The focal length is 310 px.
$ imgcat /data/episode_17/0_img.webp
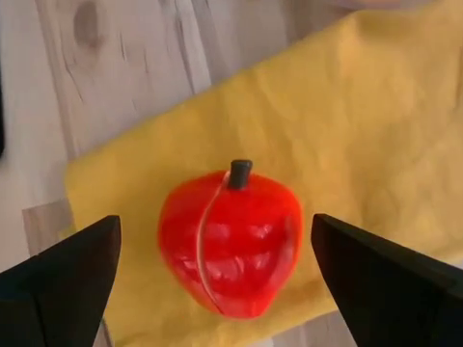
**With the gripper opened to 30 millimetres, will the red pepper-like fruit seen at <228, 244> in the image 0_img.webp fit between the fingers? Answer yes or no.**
No.

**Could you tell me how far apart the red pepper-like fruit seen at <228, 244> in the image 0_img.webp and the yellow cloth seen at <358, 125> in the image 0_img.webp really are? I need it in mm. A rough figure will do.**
About 86 millimetres.

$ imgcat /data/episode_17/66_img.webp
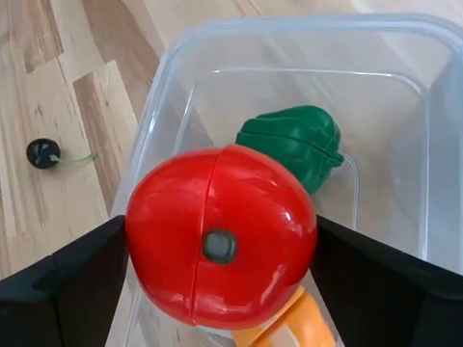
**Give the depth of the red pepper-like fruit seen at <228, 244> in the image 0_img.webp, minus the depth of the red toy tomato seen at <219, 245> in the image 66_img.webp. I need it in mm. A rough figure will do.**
32 millimetres.

